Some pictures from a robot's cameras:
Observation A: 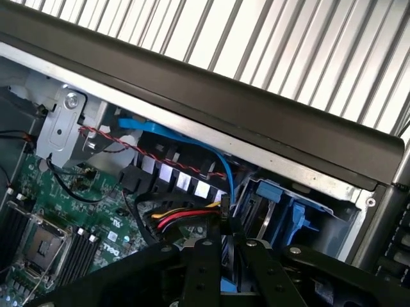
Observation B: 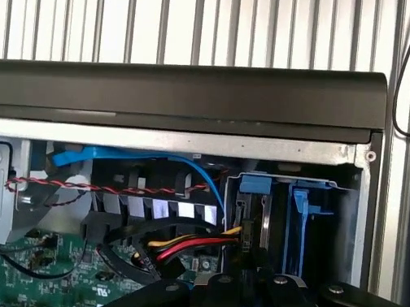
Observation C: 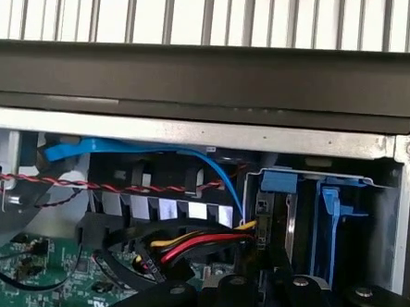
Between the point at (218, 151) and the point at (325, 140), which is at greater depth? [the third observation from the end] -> I'd go with the point at (218, 151).
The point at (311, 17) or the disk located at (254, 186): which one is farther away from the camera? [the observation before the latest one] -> The point at (311, 17) lies farther out.
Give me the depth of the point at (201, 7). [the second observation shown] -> It's 36.2cm away.
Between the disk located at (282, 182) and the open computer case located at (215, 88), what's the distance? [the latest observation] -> 5.3cm
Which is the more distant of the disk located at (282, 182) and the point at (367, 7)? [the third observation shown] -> The point at (367, 7).
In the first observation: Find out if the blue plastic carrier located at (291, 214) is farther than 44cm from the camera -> No.
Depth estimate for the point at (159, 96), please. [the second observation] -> Roughly 17.3cm from the viewpoint.
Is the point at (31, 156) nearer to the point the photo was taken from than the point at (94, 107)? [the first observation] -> No.
